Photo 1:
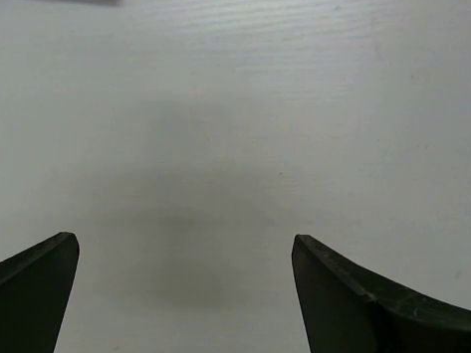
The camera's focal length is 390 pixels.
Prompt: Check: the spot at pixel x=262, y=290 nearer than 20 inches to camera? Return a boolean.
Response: true

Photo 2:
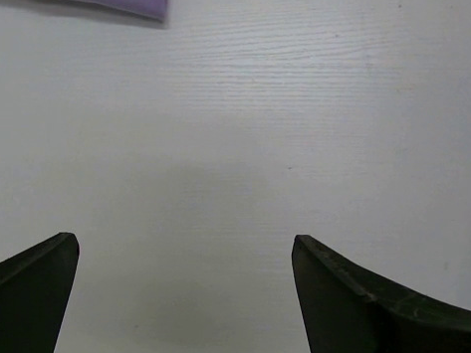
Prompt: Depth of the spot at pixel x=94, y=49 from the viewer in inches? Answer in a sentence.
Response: The spot at pixel x=94, y=49 appears at a camera distance of 14 inches.

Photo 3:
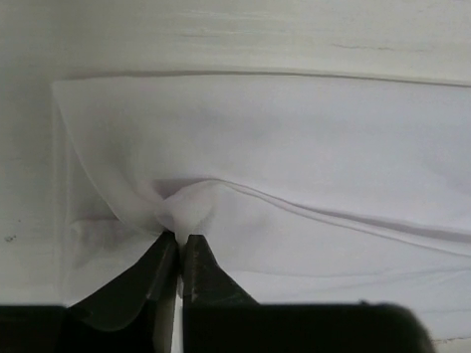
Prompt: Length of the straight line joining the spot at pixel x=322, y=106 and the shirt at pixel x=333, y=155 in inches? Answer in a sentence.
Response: Measured point to point, the spot at pixel x=322, y=106 and the shirt at pixel x=333, y=155 are 1 inch apart.

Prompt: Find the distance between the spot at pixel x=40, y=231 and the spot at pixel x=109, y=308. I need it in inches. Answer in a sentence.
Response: distance from the spot at pixel x=40, y=231 to the spot at pixel x=109, y=308 is roughly 4 inches

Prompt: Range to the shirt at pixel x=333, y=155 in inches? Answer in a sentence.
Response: Relative to the camera, the shirt at pixel x=333, y=155 sits at a depth of 6 inches.

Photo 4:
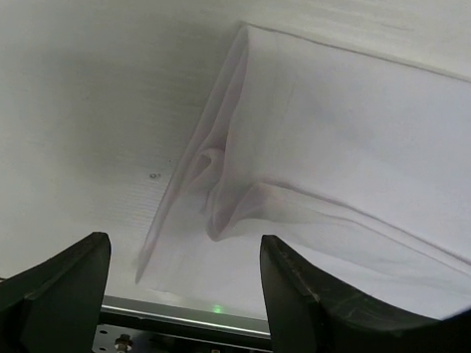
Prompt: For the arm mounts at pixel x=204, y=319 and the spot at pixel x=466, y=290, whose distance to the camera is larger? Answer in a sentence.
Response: Of the pair the arm mounts at pixel x=204, y=319 and the spot at pixel x=466, y=290, the one farther out is the arm mounts at pixel x=204, y=319.

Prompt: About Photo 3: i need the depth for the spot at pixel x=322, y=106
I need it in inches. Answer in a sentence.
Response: The spot at pixel x=322, y=106 appears at a camera distance of 6 inches.

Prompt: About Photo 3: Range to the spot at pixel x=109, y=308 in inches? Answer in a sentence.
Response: The spot at pixel x=109, y=308 has a depth from the camera of 3 inches.

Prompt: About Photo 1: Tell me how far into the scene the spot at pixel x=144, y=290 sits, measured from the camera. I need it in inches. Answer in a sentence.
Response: The camera is separated from the spot at pixel x=144, y=290 by 13 inches.

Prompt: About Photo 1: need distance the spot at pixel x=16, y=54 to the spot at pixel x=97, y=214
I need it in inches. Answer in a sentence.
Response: The spot at pixel x=97, y=214 lies at a distance from the spot at pixel x=16, y=54 of about 5 inches.

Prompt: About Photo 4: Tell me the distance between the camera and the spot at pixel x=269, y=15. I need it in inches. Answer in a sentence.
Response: The estimated depth of the spot at pixel x=269, y=15 from the camera is 5 inches.

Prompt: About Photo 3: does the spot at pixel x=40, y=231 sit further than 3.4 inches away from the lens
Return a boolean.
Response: true

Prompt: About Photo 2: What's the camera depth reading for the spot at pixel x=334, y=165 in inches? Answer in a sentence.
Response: Looking through the camera, the spot at pixel x=334, y=165 is about 15 inches away.

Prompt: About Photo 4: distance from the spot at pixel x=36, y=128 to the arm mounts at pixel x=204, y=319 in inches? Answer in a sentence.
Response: The 3D distance between the spot at pixel x=36, y=128 and the arm mounts at pixel x=204, y=319 comes to 8 inches.

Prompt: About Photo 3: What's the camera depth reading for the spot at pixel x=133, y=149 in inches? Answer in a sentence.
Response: The range from the camera to the spot at pixel x=133, y=149 is 5 inches.

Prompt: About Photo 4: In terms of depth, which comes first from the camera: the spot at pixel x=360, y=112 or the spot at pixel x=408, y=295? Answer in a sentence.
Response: For the spot at pixel x=360, y=112 versus the spot at pixel x=408, y=295, closer to the camera is the spot at pixel x=360, y=112.

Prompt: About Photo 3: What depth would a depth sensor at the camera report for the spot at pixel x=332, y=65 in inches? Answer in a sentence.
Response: The distance from the camera to the spot at pixel x=332, y=65 is 5 inches.

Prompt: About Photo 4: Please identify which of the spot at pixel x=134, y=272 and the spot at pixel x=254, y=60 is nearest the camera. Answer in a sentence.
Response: In the depth comparison of the spot at pixel x=134, y=272 and the spot at pixel x=254, y=60, the closer one is the spot at pixel x=254, y=60.

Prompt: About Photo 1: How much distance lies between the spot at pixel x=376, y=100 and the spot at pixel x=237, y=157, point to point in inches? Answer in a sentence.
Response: In the real scene, the spot at pixel x=376, y=100 and the spot at pixel x=237, y=157 are separated by 4 inches, point to point.

